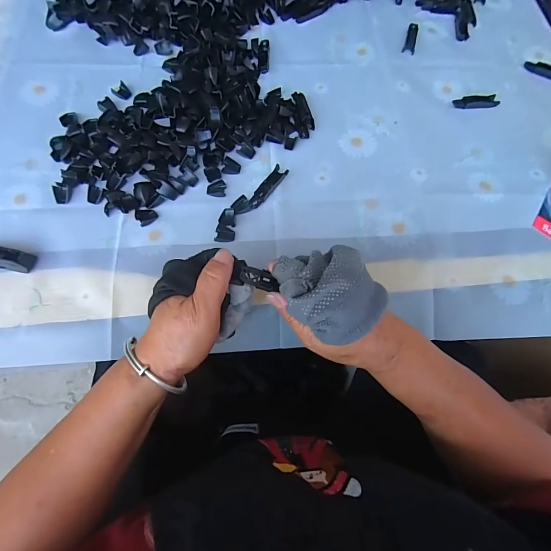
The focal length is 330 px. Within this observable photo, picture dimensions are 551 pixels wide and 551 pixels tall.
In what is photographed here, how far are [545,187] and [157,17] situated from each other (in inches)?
23.06

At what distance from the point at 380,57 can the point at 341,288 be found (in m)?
0.439

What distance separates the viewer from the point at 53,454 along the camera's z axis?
237 millimetres

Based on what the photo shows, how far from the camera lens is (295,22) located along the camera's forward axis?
529 millimetres

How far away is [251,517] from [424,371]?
6.81 inches

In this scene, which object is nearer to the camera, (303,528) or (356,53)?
(303,528)

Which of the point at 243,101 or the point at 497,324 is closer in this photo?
the point at 497,324

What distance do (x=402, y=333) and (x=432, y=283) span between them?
13.2 centimetres

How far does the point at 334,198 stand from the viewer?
1.382 feet

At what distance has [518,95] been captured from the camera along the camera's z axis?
1.612 ft

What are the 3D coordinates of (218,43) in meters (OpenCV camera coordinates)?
(-0.080, -0.326, 0.469)

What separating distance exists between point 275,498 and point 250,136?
0.399 m

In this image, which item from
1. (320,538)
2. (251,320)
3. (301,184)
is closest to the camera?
(320,538)

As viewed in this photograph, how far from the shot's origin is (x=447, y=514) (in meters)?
0.207

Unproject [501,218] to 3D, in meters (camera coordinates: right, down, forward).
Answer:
(0.281, -0.071, 0.415)

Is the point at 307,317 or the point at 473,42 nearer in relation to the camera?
the point at 307,317

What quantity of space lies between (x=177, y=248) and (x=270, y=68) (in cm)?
30.9

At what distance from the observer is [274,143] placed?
17.40 inches

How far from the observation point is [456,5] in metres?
0.555

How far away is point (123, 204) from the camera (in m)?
0.397

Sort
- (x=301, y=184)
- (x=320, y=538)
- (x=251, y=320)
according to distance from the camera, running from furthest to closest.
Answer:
(x=301, y=184)
(x=251, y=320)
(x=320, y=538)

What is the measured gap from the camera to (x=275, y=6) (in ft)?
1.719

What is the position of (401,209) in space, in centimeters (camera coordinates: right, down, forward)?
(15.7, -8.1, 41.5)
